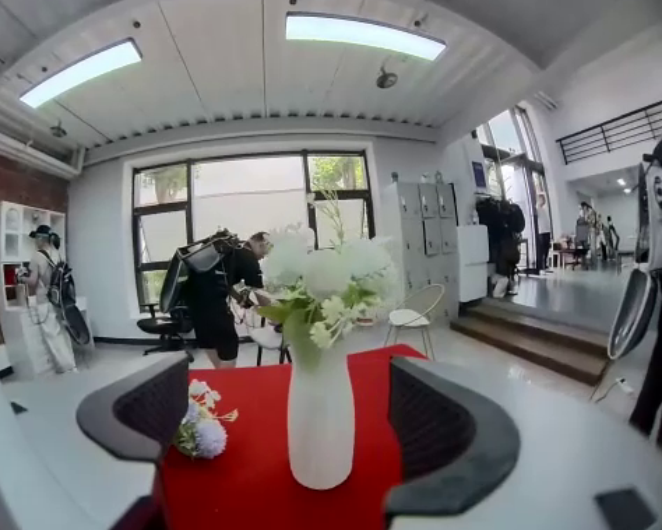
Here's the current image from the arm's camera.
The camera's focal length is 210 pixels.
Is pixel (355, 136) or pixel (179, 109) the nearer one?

Pixel (179, 109), by the look of it.

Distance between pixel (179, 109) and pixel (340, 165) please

2.36 meters or so.

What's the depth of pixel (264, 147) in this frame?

Estimated at 2.61 meters.

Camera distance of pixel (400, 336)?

Maybe 2.49 meters.

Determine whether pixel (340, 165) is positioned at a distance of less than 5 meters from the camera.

Yes

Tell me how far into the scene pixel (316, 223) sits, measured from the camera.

It's 3.01 meters away.

